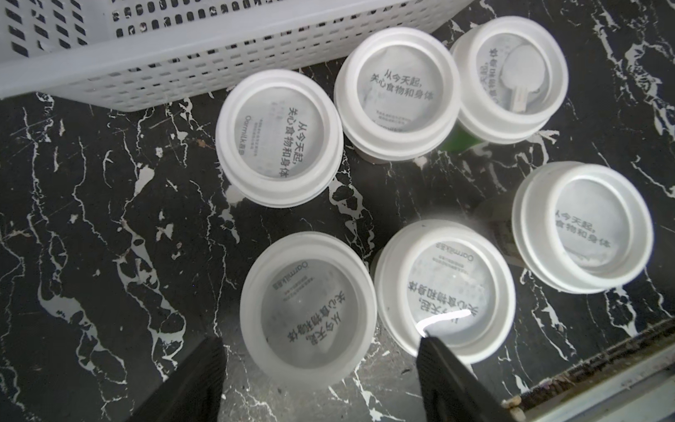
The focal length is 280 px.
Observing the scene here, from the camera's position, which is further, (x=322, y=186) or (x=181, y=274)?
(x=181, y=274)

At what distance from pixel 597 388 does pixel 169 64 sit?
0.371 metres

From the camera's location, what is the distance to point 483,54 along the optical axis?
0.537 feet

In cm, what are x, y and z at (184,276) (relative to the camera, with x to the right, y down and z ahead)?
(-11.3, 4.5, 20.2)

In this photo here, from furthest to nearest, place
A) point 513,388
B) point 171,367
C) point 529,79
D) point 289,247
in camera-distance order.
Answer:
point 513,388, point 171,367, point 529,79, point 289,247

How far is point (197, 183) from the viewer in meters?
0.209

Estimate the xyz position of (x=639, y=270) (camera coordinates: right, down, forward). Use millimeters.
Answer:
(166, 30, 165)

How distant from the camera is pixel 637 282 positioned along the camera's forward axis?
0.816ft

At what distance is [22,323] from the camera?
7.29 inches

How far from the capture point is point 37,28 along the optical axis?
0.519 feet

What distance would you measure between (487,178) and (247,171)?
20.0cm

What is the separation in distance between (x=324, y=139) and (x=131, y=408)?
0.214 metres

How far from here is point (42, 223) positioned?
0.629ft

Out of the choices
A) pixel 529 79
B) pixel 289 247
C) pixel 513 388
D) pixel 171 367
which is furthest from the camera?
pixel 513 388

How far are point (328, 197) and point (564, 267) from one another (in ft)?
0.490

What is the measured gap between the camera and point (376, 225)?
0.224 m

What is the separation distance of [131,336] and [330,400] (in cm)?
14.8

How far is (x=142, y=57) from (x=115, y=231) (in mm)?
140

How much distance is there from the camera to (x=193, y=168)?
0.210 metres

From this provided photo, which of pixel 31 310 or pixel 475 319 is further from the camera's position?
pixel 31 310

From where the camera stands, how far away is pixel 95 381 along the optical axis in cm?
18.9

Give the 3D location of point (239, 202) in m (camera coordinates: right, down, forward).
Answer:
(-0.076, -0.007, 0.212)

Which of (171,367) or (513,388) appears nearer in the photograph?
(171,367)
